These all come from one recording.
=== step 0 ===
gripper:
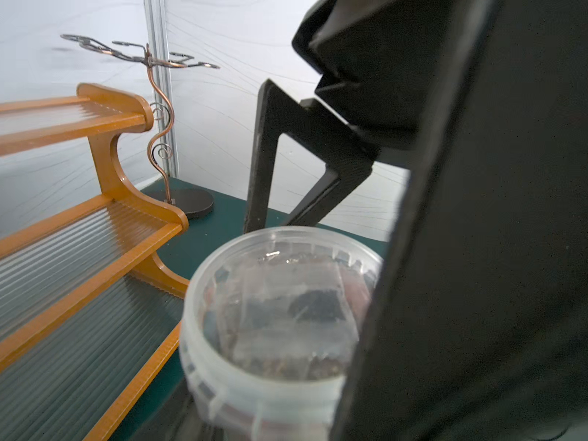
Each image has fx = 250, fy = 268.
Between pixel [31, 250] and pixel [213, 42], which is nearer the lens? pixel [31, 250]
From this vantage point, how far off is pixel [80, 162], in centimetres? 54.0
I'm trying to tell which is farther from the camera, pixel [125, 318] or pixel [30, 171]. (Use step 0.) pixel [30, 171]
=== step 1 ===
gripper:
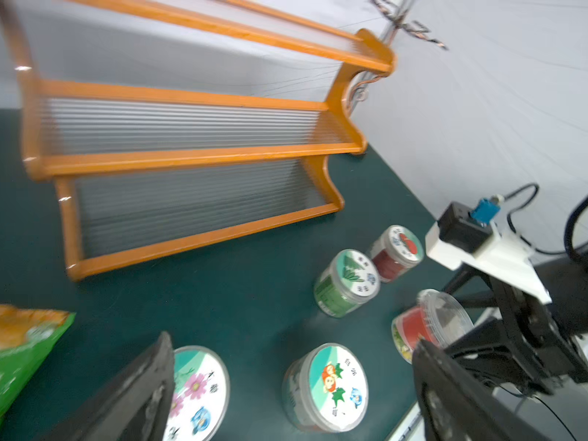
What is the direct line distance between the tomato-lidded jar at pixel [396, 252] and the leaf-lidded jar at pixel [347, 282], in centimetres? 14.5
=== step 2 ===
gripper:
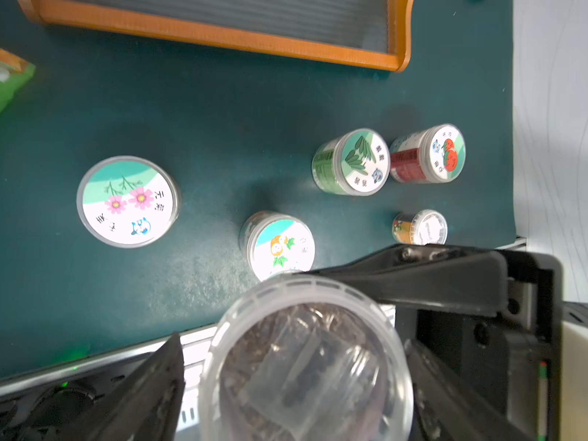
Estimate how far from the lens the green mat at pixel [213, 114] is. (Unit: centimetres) 33.6
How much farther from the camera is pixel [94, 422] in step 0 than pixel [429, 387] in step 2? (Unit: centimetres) 20.9
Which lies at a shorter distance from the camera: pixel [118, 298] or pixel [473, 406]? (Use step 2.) pixel [473, 406]
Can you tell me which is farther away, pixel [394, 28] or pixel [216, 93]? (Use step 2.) pixel [394, 28]
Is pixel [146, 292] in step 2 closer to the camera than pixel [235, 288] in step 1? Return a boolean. True
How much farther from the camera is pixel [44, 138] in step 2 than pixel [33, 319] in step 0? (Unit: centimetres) 5.1
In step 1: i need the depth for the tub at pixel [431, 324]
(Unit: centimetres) 26.5
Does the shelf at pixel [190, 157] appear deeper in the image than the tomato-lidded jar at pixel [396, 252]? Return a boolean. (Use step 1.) False
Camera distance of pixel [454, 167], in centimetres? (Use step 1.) 72.0
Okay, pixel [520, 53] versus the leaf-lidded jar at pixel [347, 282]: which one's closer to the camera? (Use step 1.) leaf-lidded jar at pixel [347, 282]
